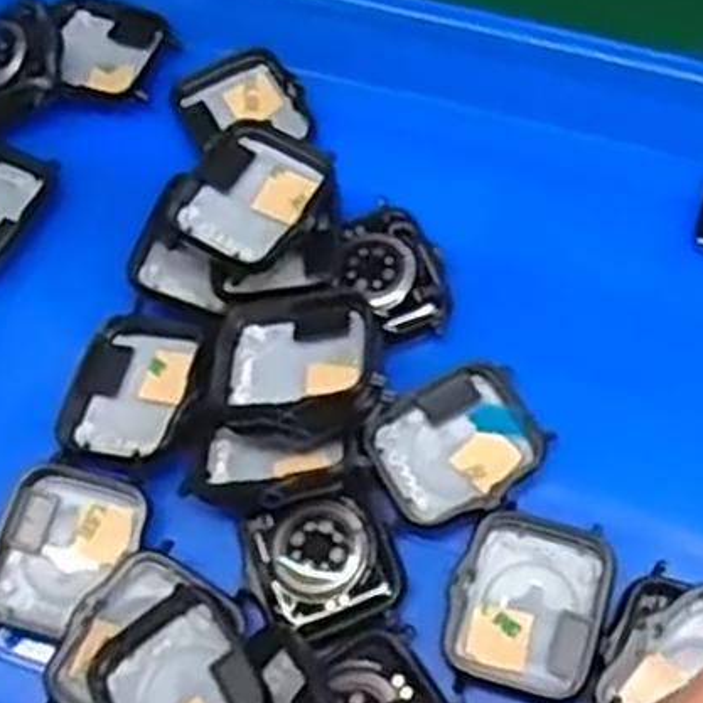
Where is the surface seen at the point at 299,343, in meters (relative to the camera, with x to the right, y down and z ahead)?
(-0.014, -0.002, 0.322)

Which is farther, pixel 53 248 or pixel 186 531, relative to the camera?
pixel 53 248

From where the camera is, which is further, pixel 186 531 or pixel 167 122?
pixel 167 122

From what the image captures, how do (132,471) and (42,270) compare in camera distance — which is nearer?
(132,471)

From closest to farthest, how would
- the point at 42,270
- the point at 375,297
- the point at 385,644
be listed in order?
the point at 385,644 → the point at 375,297 → the point at 42,270

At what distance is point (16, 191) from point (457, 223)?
137 mm

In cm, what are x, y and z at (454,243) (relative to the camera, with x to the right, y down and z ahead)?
(3.2, -3.4, 36.2)

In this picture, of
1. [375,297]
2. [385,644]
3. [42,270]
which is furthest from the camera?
[42,270]

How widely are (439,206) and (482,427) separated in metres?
0.081

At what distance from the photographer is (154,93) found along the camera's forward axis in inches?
14.83

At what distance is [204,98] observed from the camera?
0.376 m

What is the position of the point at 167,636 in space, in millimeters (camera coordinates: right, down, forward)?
(-46, 71, 299)

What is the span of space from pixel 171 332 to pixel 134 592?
0.260ft

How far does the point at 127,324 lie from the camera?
34.2cm

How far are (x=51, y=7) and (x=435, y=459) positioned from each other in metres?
0.200

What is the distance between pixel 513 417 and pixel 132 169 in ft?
0.487

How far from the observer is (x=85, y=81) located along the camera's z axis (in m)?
0.387

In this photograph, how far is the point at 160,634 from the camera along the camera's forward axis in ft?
0.981

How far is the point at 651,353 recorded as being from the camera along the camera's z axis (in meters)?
0.339

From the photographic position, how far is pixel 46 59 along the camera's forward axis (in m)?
0.374

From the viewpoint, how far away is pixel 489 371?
1.038 ft

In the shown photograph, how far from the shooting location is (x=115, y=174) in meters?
0.373
